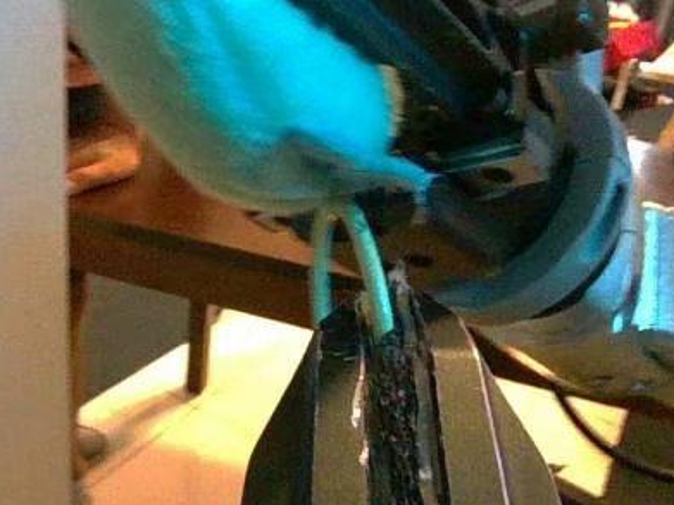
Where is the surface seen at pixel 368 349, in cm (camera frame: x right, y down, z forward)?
(0.4, 1.2, 8.8)

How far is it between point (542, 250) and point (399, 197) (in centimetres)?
6.9

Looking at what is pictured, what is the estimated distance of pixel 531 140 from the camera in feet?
0.398

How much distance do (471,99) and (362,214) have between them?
24mm

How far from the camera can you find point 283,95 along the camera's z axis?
8.1 centimetres

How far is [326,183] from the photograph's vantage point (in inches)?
3.79

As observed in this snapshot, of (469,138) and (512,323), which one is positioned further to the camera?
(512,323)

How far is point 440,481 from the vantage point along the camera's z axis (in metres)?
0.073

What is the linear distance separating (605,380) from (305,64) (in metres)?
0.179

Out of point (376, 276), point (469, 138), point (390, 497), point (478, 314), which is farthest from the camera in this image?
point (478, 314)

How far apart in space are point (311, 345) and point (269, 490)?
21mm

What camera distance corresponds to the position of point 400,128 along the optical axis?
0.337ft

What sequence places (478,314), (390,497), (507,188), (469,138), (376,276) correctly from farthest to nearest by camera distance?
(478,314)
(507,188)
(469,138)
(376,276)
(390,497)

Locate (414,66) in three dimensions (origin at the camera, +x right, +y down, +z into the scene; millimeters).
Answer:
(11, -26, 95)

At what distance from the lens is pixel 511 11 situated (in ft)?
0.388

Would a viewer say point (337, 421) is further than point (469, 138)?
No

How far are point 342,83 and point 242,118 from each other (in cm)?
1.5

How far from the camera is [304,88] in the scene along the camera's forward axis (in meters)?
0.082

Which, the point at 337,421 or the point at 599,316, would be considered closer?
the point at 337,421

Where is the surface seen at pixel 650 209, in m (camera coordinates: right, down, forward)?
(0.091, -0.013, 0.209)

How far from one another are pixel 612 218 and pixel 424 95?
89 mm

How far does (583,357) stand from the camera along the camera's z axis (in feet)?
0.696

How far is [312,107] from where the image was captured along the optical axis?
8.4 cm
